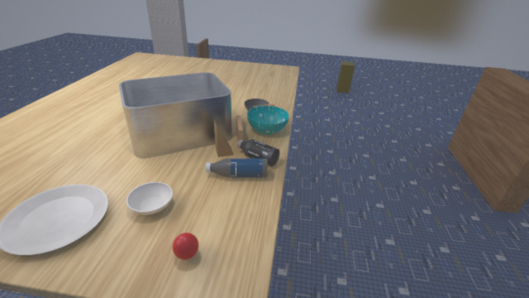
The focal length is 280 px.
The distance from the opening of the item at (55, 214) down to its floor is 1.3 cm.
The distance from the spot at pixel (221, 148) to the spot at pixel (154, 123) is 22.4 cm.
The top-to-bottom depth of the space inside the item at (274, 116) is 6.8 cm.
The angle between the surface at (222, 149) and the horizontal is 90 deg.
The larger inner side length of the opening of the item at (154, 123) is 33.2 cm.
